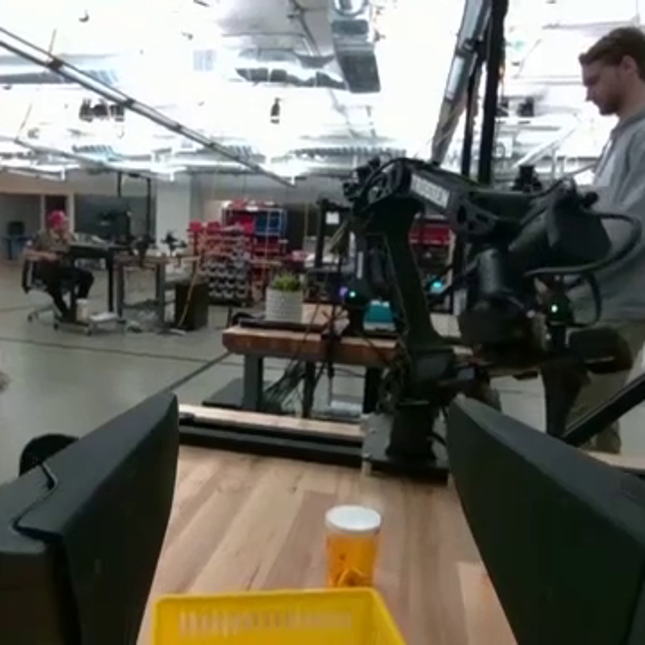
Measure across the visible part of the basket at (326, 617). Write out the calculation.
Real size ≈ 15.3 cm
Edges: (154, 616), (389, 616)
Size in pixels = 389 − 154 = 235 px
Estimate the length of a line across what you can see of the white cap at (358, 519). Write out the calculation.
Real size ≈ 4.6 cm
Edges: (326, 519), (380, 519)
Size in pixels = 380 − 326 = 54 px
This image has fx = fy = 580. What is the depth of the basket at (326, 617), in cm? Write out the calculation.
Depth = focal length × real size / size in pixels = 580 × 15.3 / 235 = 37.8 cm
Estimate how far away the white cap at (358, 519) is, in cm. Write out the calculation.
Depth = focal length × real size / size in pixels = 580 × 4.6 / 54 = 49.4 cm
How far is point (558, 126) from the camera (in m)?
4.465
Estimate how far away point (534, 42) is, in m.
4.142
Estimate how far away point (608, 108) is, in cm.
168.9
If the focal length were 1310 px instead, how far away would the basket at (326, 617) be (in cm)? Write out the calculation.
Depth = focal length × real size / size in pixels = 1310 × 15.3 / 235 = 85.3 cm
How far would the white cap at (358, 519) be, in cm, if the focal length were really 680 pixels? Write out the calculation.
Depth = focal length × real size / size in pixels = 680 × 4.6 / 54 = 57.9 cm
